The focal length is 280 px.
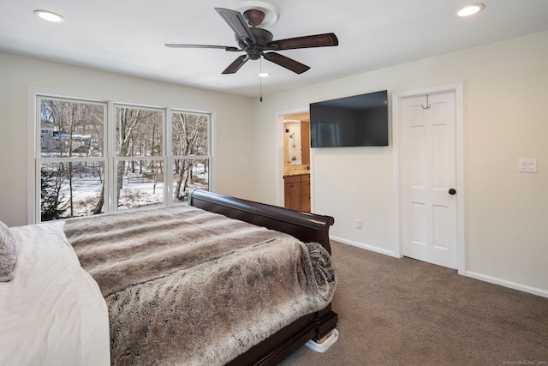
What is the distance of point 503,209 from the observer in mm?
2746

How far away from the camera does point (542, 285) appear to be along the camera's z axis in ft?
8.39

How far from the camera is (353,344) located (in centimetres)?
195

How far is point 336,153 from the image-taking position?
4.14 meters

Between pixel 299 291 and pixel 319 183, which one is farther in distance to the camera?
pixel 319 183

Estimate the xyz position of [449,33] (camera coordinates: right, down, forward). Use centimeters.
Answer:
(160, -136, 253)

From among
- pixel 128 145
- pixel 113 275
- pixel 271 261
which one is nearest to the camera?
pixel 113 275

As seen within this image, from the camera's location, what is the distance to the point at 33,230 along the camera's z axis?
2.15m

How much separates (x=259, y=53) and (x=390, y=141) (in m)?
2.19

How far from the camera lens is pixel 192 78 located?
154 inches

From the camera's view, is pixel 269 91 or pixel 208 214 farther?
pixel 269 91

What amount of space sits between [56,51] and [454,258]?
15.9 ft

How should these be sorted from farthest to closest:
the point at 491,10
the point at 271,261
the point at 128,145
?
the point at 128,145
the point at 491,10
the point at 271,261

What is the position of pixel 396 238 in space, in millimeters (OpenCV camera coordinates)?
(1568, 710, 3539)

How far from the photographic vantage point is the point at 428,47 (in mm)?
2852

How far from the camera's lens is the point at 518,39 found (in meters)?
2.59

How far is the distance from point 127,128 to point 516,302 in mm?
4813

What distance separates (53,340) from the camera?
3.16 feet

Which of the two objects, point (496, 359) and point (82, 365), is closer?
point (82, 365)

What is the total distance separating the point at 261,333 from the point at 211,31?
7.96ft

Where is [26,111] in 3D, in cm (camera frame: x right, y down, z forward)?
(-271, -79, 304)

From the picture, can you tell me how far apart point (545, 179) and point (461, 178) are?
0.65m

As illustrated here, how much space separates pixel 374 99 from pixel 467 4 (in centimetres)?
154
